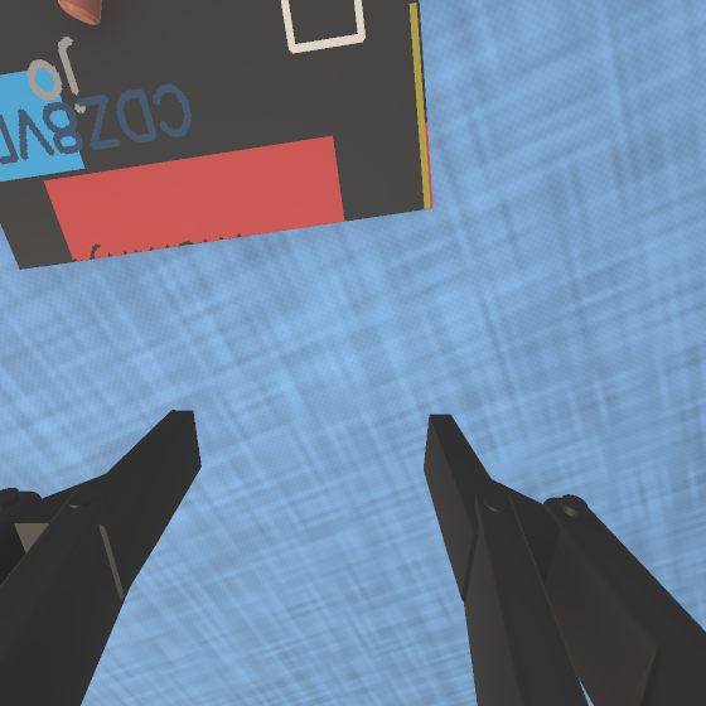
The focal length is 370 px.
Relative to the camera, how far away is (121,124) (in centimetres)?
10.6

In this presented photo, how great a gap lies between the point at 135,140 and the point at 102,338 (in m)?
0.069

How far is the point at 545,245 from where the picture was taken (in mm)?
129

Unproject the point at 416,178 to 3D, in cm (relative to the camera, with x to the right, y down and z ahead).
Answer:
(1.9, -5.3, 11.2)

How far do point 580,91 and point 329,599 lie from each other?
0.226m

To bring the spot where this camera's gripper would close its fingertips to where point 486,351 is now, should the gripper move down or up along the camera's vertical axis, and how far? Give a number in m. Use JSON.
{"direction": "up", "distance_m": 0.027}

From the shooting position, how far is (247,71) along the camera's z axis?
10.3 centimetres

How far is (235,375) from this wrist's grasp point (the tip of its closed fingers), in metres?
0.048

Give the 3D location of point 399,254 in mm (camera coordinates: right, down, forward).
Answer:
(16, -34, 129)

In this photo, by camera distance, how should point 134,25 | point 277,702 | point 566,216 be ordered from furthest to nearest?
point 277,702 > point 566,216 > point 134,25

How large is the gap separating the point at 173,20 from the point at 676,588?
0.989 feet

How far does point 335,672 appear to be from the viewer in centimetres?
19.7

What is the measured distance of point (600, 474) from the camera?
6.30 inches

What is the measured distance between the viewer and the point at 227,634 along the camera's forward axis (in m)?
0.187

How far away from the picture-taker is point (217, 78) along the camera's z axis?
0.103m

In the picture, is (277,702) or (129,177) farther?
(277,702)

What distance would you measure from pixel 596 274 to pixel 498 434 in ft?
0.230

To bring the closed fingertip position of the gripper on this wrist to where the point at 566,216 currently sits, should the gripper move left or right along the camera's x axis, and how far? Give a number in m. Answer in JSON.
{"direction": "right", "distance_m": 0.085}

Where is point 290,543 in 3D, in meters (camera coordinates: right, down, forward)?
(-0.028, 0.087, 0.169)

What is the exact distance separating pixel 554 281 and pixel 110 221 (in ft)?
0.487

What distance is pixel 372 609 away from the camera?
18.3 centimetres

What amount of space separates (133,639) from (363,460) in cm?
15.5

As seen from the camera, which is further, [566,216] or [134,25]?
[566,216]

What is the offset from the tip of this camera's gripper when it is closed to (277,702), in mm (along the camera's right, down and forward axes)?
(-29, 166, 92)

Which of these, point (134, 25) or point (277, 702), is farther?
point (277, 702)

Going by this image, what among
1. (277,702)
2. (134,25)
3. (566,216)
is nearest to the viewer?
(134,25)

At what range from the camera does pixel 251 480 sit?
0.518 ft
